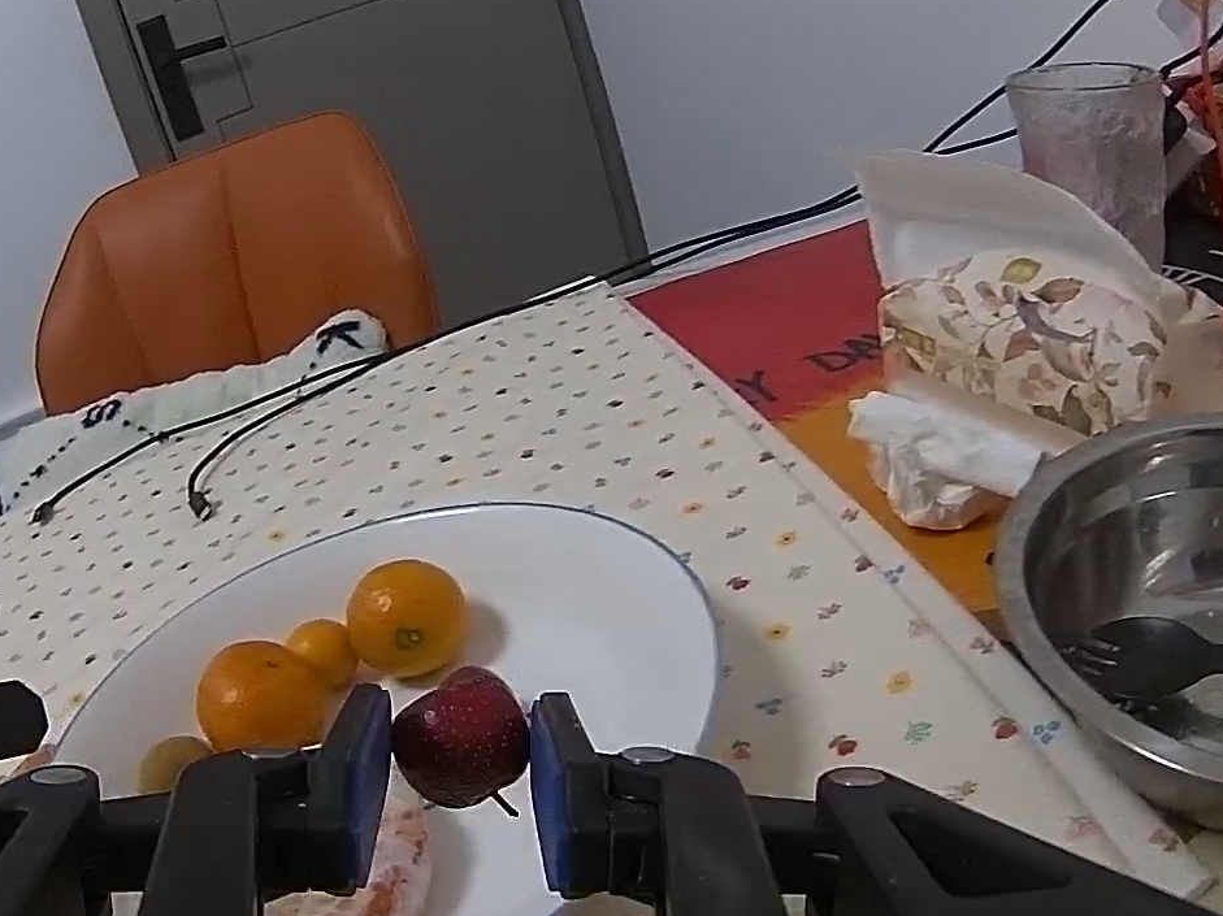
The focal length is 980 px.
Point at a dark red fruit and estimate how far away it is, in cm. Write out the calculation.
Position in the image: (460, 736)
Endpoints: (408, 782), (519, 702)
Size in the image = √((519 − 408)² + (782 − 702)²) = 137 px
True size ≈ 1.9 cm
Distance from the camera = focal length × true size / size in the image = 980 × 1.9 / 137 = 13.6 cm
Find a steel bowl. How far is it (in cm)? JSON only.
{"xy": [1089, 530], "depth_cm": 23.2}
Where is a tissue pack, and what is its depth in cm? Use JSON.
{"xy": [1023, 348], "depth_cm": 31.2}
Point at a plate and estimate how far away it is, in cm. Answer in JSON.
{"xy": [569, 554], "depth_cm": 31.3}
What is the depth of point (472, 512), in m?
0.342
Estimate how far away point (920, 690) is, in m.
0.247
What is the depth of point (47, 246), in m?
1.665
